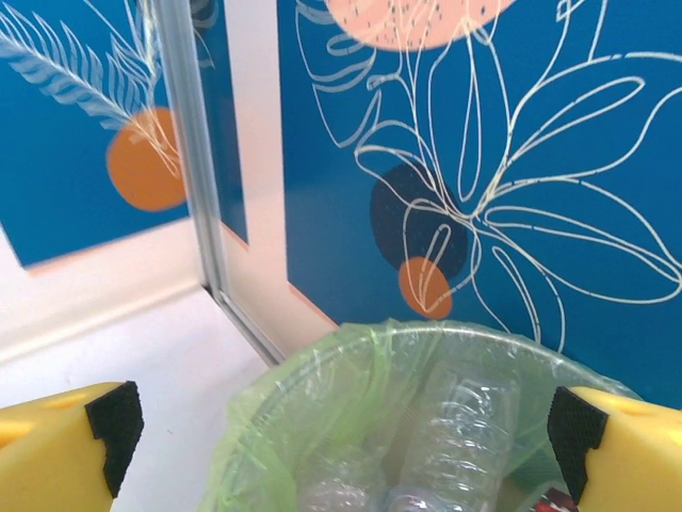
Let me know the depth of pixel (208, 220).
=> 721 mm.
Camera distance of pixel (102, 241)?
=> 645 mm.
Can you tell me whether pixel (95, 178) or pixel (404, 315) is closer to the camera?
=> Pixel (404, 315).
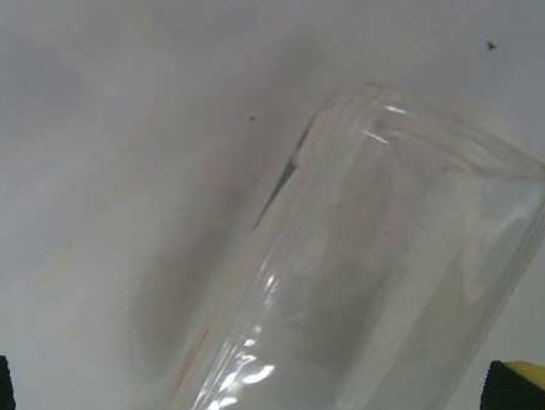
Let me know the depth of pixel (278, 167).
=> 172 mm.
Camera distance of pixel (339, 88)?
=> 172 mm.
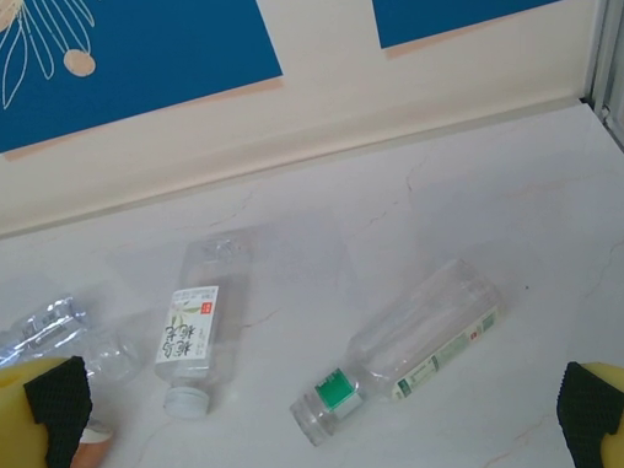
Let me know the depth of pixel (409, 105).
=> 634 mm.
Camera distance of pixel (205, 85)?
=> 596 mm.
